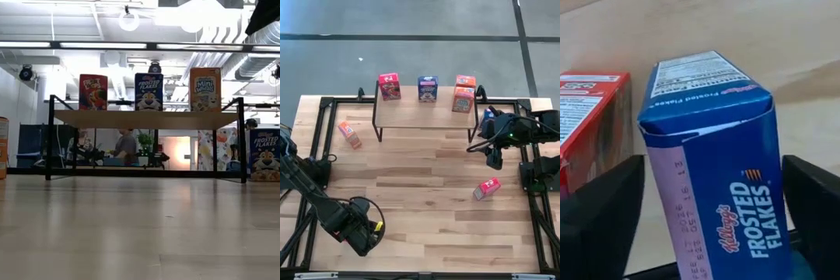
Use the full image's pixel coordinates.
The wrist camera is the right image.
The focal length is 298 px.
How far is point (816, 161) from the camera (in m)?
0.236
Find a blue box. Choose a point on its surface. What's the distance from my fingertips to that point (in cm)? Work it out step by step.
Where the fingertips would meet: pixel (717, 169), depth ≈ 11.0 cm
Blue box: pixel (714, 161), depth ≈ 8.7 cm
Forward = object depth − fingertip depth = 8.7 − 11.0 = -2.3 cm
Right of the fingertips ≈ -0.3 cm
Down from the fingertips ≈ -0.6 cm
Straight-line distance = √(forward² + right² + down²) = √((-2.3)² + (-0.3)² + (-0.6)²) = 2.4 cm
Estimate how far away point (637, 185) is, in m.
0.093
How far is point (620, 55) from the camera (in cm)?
20.0
